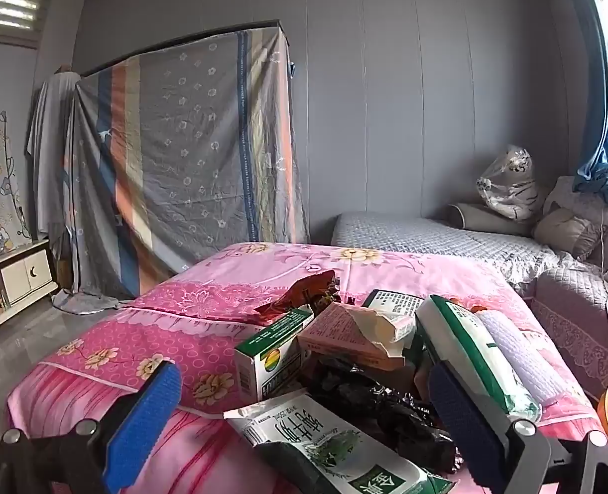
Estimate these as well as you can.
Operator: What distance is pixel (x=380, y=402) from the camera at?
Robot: 0.20 meters
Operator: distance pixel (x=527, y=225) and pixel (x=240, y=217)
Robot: 1.84 meters
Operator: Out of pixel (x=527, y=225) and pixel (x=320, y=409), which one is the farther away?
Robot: pixel (x=527, y=225)
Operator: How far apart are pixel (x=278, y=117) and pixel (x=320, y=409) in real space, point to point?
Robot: 1.52 meters
